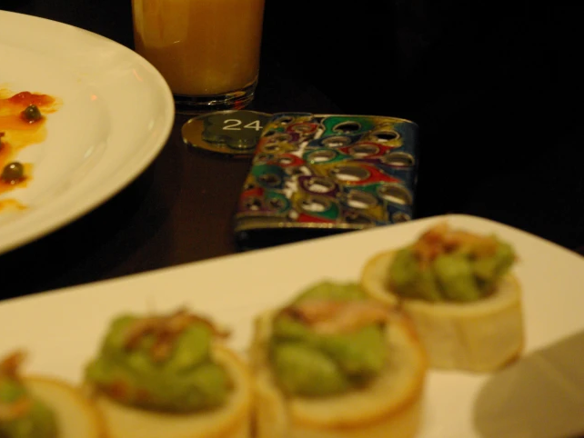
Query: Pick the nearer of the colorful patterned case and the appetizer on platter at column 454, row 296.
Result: the appetizer on platter
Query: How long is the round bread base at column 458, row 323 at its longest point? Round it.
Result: 0.05 m
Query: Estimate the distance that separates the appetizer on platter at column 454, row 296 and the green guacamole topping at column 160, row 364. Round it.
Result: 0.09 m
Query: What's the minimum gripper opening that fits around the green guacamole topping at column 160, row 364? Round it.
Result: 0.03 m
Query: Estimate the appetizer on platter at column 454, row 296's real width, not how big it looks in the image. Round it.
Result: 0.05 m
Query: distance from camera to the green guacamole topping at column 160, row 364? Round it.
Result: 0.26 m
